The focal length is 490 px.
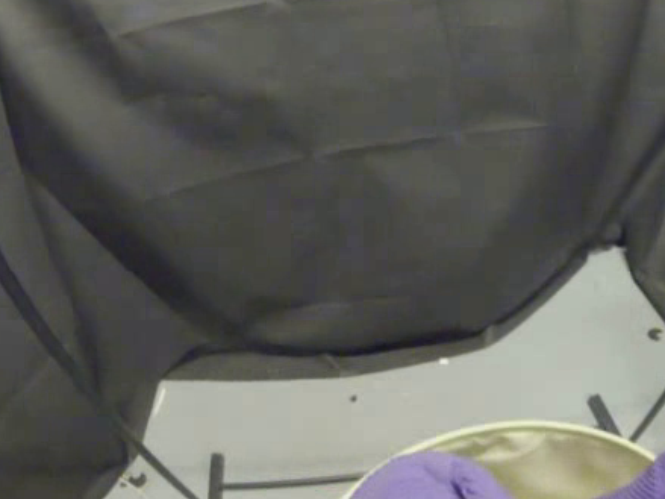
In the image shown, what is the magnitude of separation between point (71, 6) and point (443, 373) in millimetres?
1271

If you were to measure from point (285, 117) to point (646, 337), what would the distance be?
44.52 inches

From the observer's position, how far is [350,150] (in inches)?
36.24

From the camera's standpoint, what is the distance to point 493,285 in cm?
115.2

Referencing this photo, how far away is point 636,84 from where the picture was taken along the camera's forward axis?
0.826 meters

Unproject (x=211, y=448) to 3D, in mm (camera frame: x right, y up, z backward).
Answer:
(-315, -567, -1109)

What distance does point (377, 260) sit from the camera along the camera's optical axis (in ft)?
3.549

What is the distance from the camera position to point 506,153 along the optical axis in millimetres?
924

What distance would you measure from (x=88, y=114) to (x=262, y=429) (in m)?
0.918

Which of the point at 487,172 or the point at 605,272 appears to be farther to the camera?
the point at 605,272

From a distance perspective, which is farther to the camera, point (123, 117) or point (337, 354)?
point (337, 354)

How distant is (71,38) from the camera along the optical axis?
76.4 centimetres

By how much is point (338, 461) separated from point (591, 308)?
841 millimetres

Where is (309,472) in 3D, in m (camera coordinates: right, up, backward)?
(-0.060, -0.584, -1.013)

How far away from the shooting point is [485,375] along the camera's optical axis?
3.747ft

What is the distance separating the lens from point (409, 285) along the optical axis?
3.708 ft

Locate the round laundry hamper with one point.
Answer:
(546, 457)
